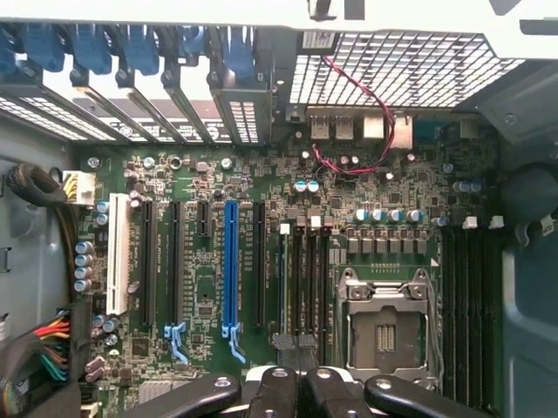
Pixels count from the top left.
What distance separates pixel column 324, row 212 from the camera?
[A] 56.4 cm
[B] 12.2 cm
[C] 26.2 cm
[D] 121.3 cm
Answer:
C
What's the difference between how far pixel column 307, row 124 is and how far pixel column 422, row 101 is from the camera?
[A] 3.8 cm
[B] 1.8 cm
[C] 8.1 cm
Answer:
A
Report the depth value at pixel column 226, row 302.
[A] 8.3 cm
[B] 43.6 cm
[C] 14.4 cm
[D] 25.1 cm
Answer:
D
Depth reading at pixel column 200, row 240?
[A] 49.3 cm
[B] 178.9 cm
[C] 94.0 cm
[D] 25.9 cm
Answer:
D
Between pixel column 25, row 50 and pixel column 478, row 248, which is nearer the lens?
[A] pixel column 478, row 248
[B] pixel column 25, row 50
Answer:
B
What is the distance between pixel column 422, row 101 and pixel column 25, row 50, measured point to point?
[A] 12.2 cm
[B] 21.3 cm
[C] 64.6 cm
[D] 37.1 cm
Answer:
B
